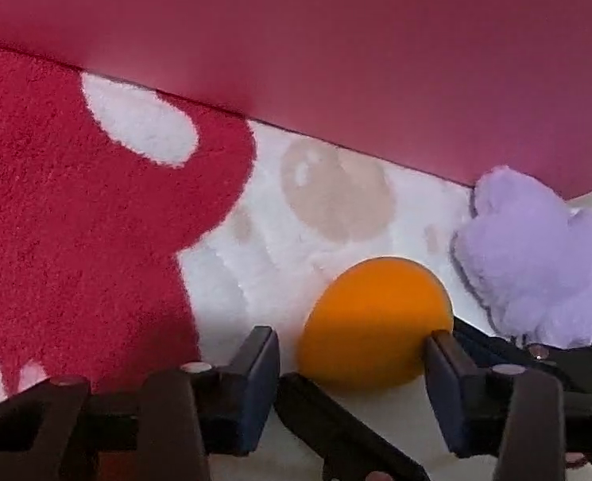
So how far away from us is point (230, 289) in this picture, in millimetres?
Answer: 164 mm
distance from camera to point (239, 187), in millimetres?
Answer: 174 mm
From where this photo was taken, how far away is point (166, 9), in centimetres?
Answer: 13.1 cm
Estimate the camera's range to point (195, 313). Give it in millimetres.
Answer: 156 mm
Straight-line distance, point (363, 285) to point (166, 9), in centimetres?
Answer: 8.7 cm
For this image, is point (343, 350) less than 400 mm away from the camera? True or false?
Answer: True
